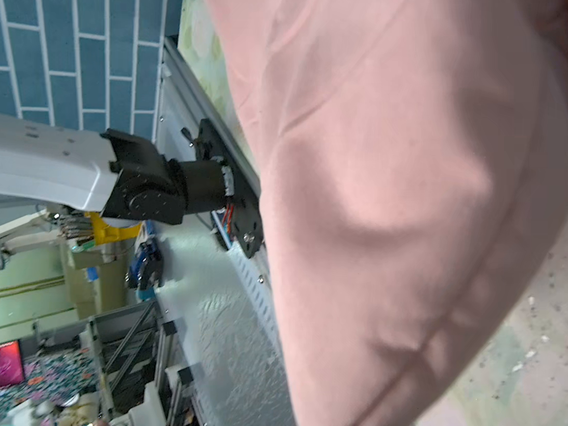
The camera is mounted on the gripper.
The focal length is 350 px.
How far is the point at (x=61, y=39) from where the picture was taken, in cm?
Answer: ~55.8 cm
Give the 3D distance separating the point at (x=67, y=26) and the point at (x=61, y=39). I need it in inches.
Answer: ~0.8 in
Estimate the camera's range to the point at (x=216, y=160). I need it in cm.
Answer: ~44.9 cm
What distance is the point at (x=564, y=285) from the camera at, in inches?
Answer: ~6.5 in
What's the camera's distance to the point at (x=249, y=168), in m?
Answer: ~0.428 m
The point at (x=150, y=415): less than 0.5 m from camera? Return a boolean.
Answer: false
